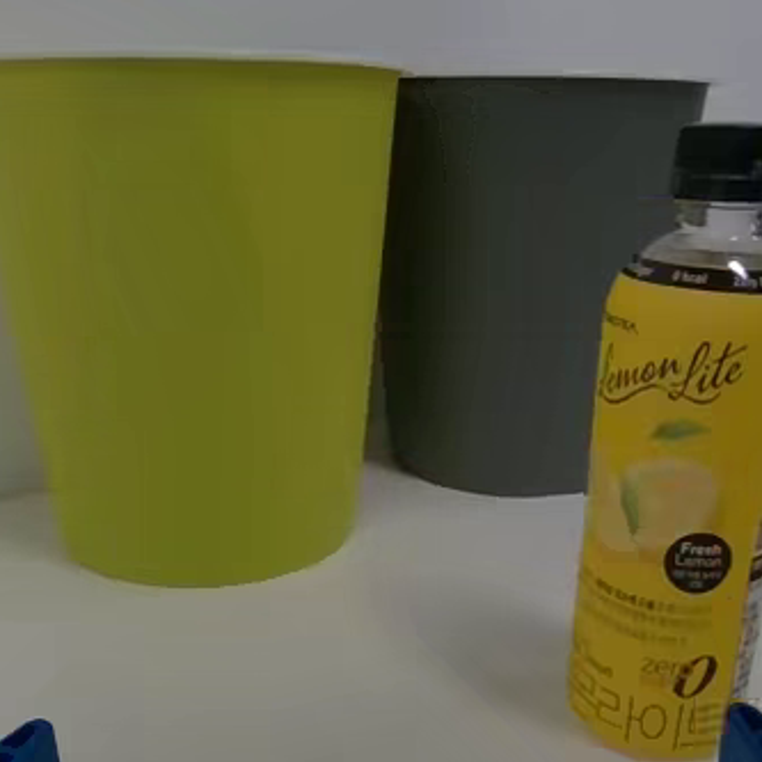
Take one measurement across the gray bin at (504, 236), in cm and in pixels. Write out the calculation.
True size ~ 22.6 cm
Edges: (517, 494), (553, 79)
Size in pixels = sqrt((553 - 517)**2 + (494 - 79)**2) = 417 px
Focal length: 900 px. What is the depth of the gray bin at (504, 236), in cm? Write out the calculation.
Depth = focal length * true size / size in pixels = 900 * 22.6 / 417 = 48.8 cm
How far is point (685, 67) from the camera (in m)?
0.707
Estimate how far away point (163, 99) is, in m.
0.328
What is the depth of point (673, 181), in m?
0.266
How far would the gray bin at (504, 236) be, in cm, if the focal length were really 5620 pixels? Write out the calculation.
Depth = focal length * true size / size in pixels = 5620 * 22.6 / 417 = 304.6 cm
